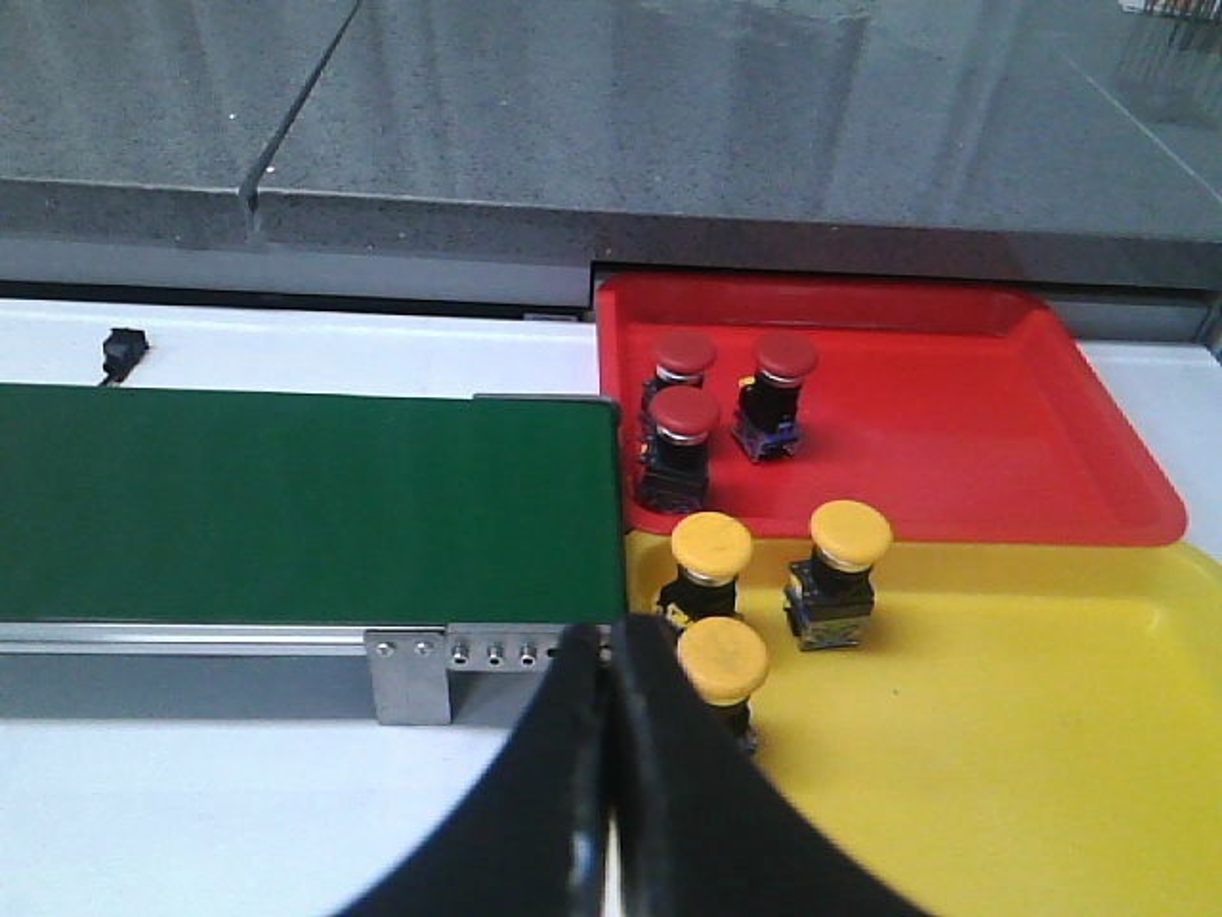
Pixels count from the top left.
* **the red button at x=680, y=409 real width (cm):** 4
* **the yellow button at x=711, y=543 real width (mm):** 36
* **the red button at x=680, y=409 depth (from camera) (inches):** 19
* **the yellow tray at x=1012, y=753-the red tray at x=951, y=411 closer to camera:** yellow tray
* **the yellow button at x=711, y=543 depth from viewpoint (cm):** 43
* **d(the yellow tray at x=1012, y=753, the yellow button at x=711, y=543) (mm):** 171
